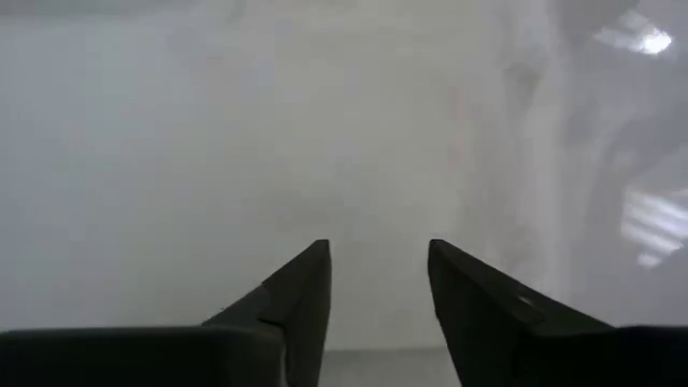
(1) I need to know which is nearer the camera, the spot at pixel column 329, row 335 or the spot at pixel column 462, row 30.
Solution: The spot at pixel column 329, row 335.
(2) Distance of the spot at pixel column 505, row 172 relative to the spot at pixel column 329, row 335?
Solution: 112 mm.
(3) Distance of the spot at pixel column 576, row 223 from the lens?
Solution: 172 mm.
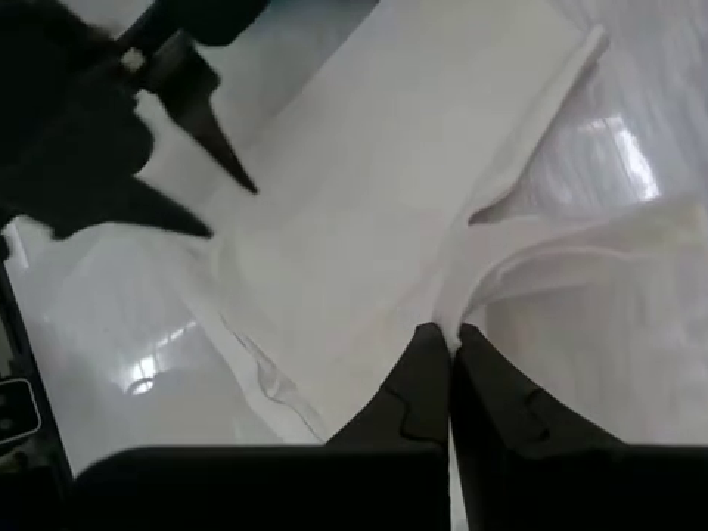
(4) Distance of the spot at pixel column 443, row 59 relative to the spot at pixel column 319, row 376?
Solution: 203 mm.
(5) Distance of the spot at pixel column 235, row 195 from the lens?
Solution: 322 mm.
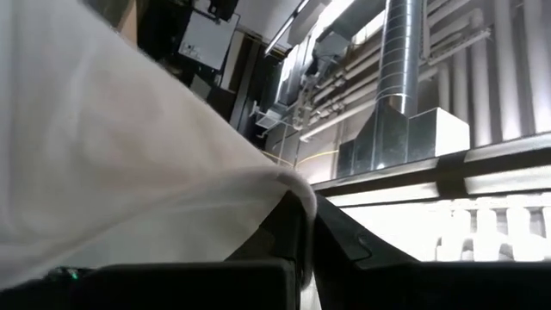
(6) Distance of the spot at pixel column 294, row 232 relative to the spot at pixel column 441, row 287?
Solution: 40 mm.
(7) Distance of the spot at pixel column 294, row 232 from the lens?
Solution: 72 mm.
